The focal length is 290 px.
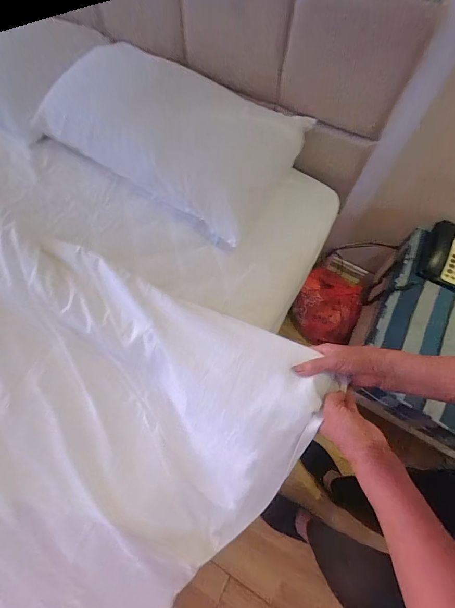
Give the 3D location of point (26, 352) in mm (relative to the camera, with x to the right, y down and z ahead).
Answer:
(-369, 88, 539)

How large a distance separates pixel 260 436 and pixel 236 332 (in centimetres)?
16.2

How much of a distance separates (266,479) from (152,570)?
0.224 metres

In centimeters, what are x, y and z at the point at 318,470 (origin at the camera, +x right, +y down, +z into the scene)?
(27.6, 50.2, 88.7)

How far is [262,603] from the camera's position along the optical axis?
79.2 cm

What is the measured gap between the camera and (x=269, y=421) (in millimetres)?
427

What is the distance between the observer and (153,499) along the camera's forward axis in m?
0.476

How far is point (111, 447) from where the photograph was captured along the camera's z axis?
491 mm

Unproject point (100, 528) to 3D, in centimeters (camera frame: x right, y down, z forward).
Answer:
(-19.0, 33.7, 44.0)

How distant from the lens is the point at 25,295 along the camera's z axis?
0.567 m

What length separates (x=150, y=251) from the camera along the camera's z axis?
719 millimetres

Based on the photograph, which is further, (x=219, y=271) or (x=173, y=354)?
(x=219, y=271)

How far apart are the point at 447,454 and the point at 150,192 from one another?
3.661 feet

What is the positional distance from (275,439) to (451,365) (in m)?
0.247

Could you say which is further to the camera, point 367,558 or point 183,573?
point 367,558

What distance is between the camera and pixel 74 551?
421mm

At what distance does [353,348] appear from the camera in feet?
1.410

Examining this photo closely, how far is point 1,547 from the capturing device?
410 millimetres

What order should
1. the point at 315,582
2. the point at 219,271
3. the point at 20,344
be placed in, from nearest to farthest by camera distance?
the point at 20,344 → the point at 219,271 → the point at 315,582

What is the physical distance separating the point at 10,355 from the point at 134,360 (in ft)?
0.732

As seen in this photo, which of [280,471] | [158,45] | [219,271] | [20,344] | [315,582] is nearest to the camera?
[280,471]

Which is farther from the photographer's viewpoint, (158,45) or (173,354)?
(158,45)

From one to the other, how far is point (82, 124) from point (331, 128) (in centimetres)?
64.6
